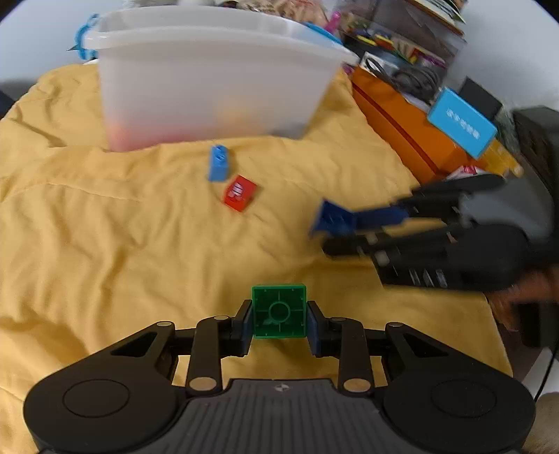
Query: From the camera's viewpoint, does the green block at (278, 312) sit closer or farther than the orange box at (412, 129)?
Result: Closer
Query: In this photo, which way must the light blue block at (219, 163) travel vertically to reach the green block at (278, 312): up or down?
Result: Down
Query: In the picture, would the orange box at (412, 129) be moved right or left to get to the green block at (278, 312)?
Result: Left
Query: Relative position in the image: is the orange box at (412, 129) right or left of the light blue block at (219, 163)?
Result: Right
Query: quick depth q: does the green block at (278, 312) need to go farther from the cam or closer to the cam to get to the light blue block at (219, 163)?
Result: Farther
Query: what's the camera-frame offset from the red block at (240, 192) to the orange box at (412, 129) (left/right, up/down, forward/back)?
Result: 0.251 meters to the right; 0.148 meters up; 0.138 meters forward
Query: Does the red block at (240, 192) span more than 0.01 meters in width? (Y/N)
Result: Y
